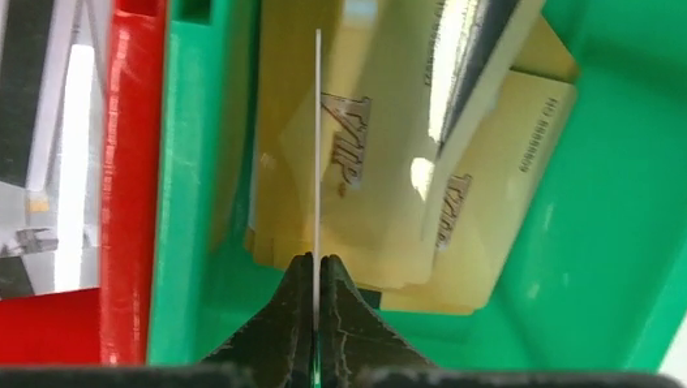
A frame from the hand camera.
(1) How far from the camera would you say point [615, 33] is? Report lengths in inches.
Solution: 6 inches.
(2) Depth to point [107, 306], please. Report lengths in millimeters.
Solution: 121 millimeters.
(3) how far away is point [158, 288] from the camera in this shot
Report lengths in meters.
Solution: 0.12 meters.
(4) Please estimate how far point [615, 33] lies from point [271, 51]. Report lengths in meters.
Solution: 0.09 meters.
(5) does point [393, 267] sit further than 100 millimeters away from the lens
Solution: Yes.
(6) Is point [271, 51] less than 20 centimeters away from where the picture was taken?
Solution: Yes.
